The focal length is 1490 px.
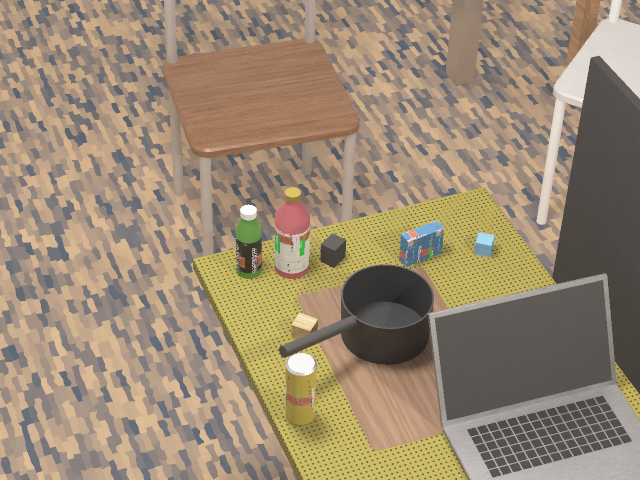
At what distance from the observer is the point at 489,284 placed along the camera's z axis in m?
2.877

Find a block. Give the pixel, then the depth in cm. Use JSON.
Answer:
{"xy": [303, 326], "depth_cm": 273.3}

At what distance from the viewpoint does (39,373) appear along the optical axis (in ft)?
12.216

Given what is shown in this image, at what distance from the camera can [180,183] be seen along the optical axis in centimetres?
422.1

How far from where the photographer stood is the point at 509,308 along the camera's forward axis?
2576 mm

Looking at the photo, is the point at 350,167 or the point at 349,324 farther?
the point at 350,167

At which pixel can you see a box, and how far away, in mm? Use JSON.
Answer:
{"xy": [421, 243], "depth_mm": 2887}

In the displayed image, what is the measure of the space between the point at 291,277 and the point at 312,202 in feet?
4.543

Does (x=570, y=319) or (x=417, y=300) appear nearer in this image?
(x=570, y=319)

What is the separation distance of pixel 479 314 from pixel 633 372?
709mm

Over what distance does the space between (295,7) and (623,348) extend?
223.0 cm

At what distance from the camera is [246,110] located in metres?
3.798

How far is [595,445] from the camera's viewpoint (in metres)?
2.561

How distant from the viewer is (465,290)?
2.863 metres

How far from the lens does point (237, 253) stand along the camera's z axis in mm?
2844

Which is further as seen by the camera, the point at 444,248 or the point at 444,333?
the point at 444,248

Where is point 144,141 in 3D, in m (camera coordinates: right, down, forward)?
(-0.524, -0.294, 4.437)

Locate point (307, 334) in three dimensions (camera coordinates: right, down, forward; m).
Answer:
(-0.023, 0.174, 2.733)

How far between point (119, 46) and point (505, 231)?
2166 millimetres
